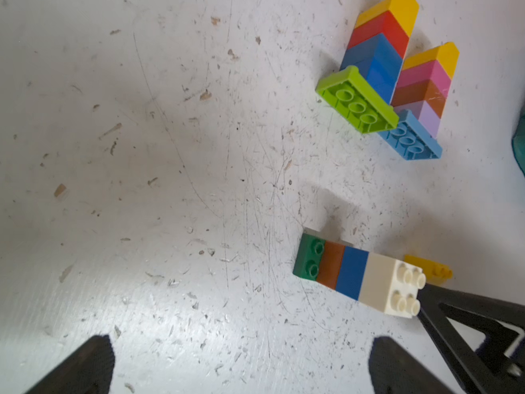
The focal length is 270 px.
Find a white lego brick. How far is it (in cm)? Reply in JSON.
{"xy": [393, 280], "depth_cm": 16.0}
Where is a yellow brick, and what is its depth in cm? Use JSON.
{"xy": [401, 3], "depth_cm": 20.4}
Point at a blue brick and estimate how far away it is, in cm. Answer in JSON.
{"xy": [411, 140], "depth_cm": 24.1}
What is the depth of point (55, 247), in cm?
13.2
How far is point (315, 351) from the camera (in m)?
0.23
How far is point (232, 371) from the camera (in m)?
0.19
